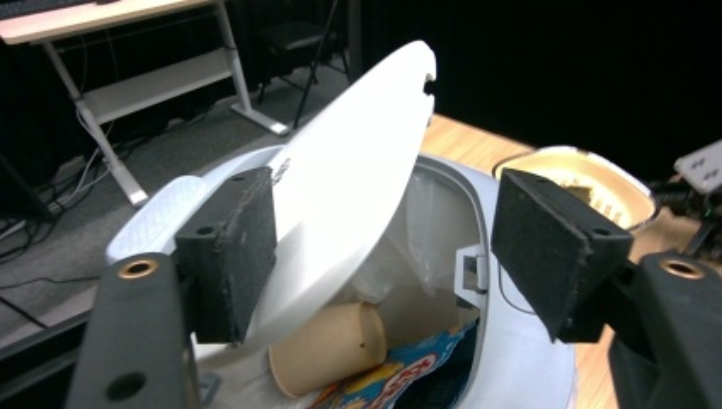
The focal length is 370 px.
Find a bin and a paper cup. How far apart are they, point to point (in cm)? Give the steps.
Bin: at (441, 283), depth ≈ 26.8 cm
Paper cup: at (334, 348), depth ≈ 28.2 cm
Offset across the image ≈ 9.5 cm
Depth offset = 28.2 - 26.8 = 1.4 cm
Distance = √(offset across the image² + depth offset²) = √(9.5² + 1.4²) = 9.6 cm
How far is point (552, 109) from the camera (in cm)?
83.3
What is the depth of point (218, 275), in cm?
6.9
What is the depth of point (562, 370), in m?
0.137
